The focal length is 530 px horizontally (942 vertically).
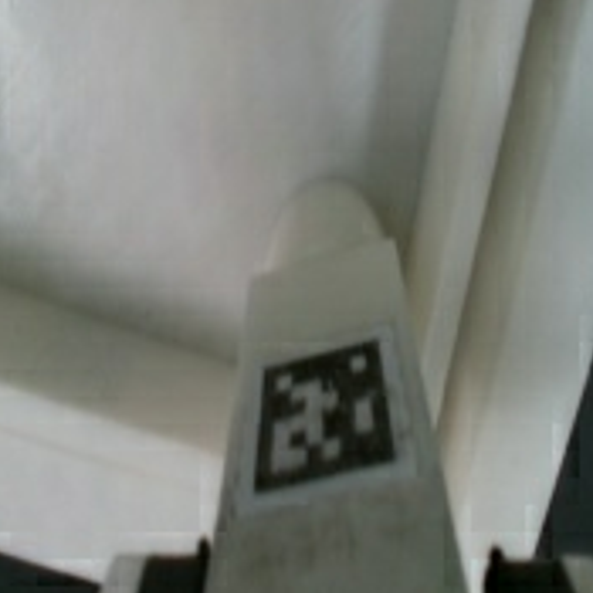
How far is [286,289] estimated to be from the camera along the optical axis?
0.344 feet

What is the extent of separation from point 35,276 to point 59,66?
0.03 m

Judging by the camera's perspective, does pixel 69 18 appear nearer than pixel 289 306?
No

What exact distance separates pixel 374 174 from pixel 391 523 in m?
0.07

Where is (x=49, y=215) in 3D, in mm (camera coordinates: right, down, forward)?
(-62, -12, 138)

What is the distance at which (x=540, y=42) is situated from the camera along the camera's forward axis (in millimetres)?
105

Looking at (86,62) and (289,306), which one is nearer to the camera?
(289,306)

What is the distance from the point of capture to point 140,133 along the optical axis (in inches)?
5.22

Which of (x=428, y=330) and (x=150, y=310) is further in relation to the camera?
(x=150, y=310)

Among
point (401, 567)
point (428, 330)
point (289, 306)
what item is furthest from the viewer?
point (428, 330)

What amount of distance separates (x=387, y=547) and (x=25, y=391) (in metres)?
0.09

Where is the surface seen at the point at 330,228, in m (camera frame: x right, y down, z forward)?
(0.008, -0.009, 0.127)

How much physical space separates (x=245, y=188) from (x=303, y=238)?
0.058 ft

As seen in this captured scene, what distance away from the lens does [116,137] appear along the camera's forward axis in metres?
0.13

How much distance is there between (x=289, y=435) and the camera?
8.0 cm

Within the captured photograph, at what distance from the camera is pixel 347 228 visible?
0.413 feet

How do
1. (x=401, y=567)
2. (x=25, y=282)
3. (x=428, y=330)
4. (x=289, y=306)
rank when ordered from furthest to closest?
(x=25, y=282) > (x=428, y=330) > (x=289, y=306) > (x=401, y=567)

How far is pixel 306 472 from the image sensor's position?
76mm

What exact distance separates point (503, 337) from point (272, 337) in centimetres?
5.3

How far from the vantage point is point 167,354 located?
0.14m

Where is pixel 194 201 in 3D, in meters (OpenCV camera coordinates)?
(-0.026, -0.013, 0.136)

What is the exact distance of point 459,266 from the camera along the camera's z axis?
0.12 m

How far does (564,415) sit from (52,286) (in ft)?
0.42
